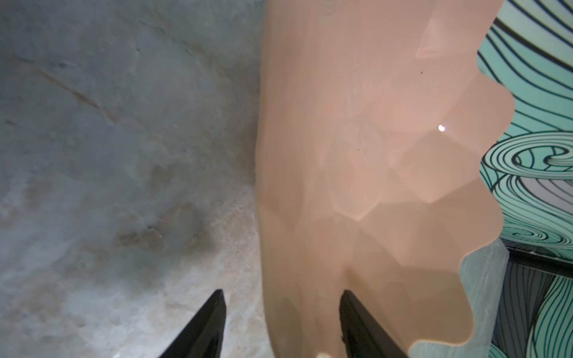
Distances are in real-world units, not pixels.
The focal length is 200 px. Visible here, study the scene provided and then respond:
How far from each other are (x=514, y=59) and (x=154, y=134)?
278mm

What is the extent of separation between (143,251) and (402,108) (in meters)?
0.20

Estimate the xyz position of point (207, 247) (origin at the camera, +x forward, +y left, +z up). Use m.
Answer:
(0.111, 0.041, -0.033)

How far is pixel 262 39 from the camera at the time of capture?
0.12 meters

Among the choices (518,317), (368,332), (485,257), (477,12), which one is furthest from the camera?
(518,317)

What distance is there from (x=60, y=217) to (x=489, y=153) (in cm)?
42.3

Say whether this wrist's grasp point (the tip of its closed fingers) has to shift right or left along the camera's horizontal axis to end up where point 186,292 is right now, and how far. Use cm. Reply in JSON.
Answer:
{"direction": "left", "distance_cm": 5.0}

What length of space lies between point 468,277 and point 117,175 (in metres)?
0.51

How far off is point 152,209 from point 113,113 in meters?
0.04

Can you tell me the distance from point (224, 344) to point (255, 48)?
165mm

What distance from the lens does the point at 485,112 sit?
0.17 meters

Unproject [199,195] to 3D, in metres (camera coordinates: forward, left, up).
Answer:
(0.107, 0.044, -0.006)

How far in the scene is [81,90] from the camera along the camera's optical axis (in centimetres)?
8.1

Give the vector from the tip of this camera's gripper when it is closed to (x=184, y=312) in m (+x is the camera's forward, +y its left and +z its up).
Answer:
(0.013, 0.052, -0.013)

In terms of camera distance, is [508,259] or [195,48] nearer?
[195,48]

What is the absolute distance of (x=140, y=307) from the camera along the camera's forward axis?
9.6 cm

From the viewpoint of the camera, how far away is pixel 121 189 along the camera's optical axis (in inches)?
3.52

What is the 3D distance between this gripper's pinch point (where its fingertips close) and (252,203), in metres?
0.05

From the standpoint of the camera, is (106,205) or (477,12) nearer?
(106,205)

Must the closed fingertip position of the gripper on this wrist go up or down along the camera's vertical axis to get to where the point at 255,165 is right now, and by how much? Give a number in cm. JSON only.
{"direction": "up", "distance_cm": 6.1}

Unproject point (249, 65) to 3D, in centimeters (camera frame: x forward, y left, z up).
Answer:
(11.6, 1.9, 6.4)

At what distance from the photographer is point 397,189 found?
0.583ft

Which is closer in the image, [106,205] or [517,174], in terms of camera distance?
[106,205]

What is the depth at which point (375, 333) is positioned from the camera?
0.07m

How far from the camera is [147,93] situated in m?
0.09

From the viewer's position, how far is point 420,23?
0.441 feet

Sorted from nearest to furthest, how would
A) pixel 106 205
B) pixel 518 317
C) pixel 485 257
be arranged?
pixel 106 205 < pixel 485 257 < pixel 518 317
